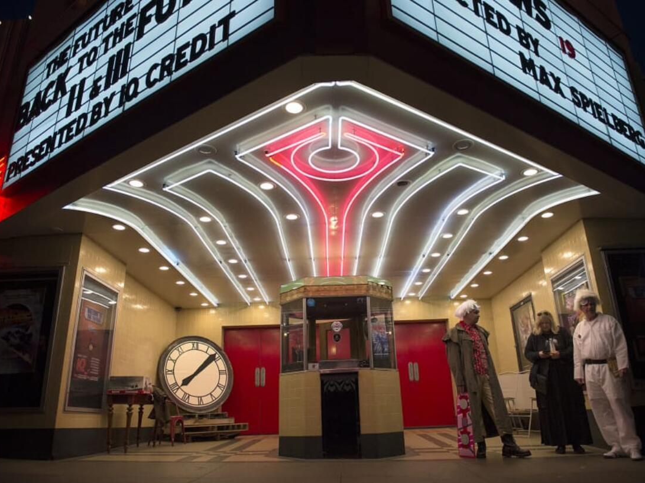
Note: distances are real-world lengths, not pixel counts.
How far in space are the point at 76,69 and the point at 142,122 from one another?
2.08 m

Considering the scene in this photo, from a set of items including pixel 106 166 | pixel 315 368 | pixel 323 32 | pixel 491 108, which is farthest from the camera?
pixel 315 368

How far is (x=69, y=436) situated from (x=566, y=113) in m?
6.84

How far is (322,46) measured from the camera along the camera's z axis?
323 centimetres

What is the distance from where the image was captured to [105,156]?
444 cm

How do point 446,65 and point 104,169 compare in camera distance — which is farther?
point 104,169

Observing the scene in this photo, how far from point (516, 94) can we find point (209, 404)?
8.54m

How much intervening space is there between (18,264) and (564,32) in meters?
7.46

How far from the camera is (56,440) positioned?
5.68 meters

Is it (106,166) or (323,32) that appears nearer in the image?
(323,32)

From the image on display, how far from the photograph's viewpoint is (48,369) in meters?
5.93

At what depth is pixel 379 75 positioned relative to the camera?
11.2ft

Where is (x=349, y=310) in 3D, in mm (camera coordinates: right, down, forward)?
(347, 901, 6051)

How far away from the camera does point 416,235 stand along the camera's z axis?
23.3 feet

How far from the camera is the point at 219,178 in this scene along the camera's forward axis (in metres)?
5.15

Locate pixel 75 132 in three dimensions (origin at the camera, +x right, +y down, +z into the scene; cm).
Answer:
(-259, -115, 500)

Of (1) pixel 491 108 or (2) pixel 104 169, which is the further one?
(2) pixel 104 169

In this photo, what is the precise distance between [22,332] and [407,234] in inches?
212

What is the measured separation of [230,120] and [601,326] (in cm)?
406

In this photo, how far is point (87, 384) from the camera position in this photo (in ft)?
21.6

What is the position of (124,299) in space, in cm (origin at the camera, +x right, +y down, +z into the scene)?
(-345, 102, 826)

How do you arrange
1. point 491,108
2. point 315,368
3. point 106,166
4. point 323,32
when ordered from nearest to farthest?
point 323,32
point 491,108
point 106,166
point 315,368

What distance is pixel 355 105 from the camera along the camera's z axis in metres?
3.95
